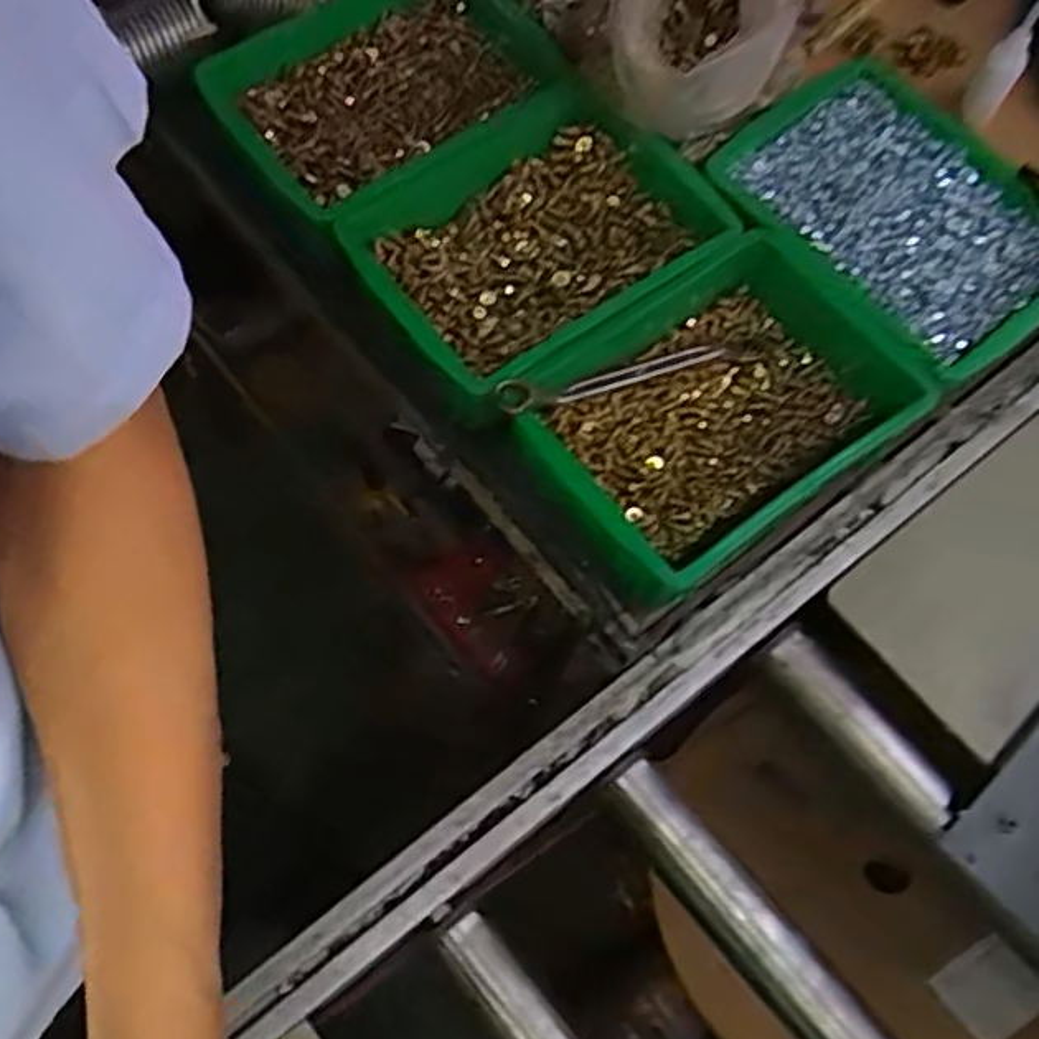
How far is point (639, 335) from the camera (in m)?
0.652
